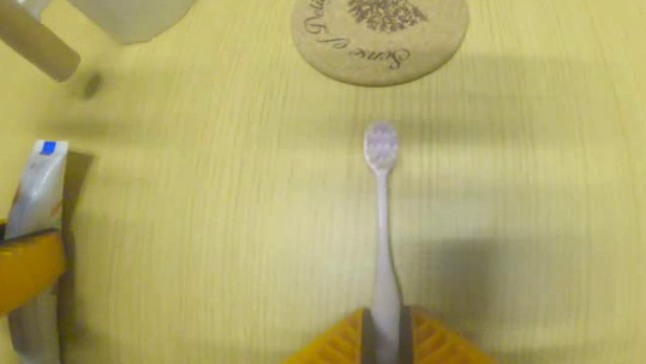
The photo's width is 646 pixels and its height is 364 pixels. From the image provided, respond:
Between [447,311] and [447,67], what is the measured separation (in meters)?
0.130

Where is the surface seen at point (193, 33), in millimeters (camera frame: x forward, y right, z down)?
(212, -83, -101)

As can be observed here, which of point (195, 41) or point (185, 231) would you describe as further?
point (195, 41)

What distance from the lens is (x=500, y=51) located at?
0.169m

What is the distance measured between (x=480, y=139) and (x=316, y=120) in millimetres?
78

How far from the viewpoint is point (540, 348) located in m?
0.137

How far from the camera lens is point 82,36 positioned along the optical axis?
24.4 cm

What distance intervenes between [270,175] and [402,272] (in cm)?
7.8

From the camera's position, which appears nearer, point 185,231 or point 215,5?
point 185,231

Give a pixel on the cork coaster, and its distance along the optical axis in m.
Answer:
(380, 21), 0.187 m

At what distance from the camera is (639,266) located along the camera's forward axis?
0.131 m

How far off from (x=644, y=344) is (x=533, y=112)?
0.146 m

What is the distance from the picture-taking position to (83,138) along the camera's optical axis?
0.215m

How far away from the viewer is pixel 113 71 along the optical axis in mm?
222

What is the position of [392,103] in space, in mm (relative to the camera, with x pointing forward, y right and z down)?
(176, 32, -42)

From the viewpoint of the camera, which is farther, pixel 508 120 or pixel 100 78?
pixel 100 78

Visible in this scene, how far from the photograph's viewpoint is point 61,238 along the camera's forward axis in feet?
0.655

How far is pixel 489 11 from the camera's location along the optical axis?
0.175 metres
